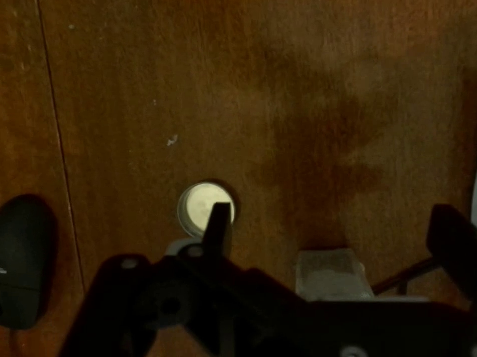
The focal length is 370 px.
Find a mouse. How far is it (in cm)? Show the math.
Pixel: (11, 253)
Edges: (0, 325), (21, 195)
Span in the image = √((21 - 0)² + (325 - 195)²) = 132 px
Physical span ≈ 10.4 cm
Distance = focal length × physical span / span in the image = 370 × 10.4 / 132 = 29.2 cm
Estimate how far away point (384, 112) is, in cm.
26.1
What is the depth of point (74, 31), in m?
0.277
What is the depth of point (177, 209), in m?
0.281
